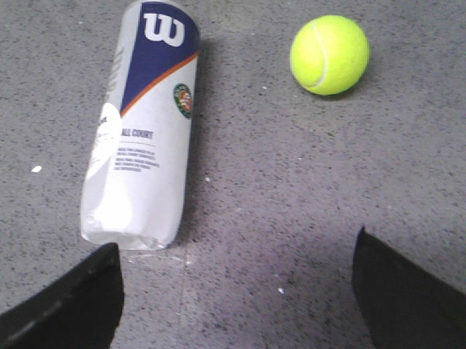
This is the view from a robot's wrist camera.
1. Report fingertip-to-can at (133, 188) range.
0.149 m
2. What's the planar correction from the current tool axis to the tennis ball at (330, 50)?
right: 0.076 m, then up: 0.056 m
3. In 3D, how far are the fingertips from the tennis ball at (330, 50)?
0.229 m
